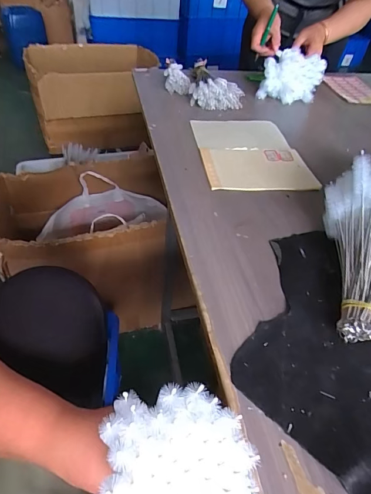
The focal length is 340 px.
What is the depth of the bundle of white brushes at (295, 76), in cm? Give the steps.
Edge pixels: (263, 64), (323, 79)
Actual span ≈ 14.9 cm
Span in pixels = sqrt((323 - 263)^2 + (79 - 64)^2) = 62 px
Depth = focal length * actual span / span in pixels = 340 * 14.9 / 62 = 81.7 cm
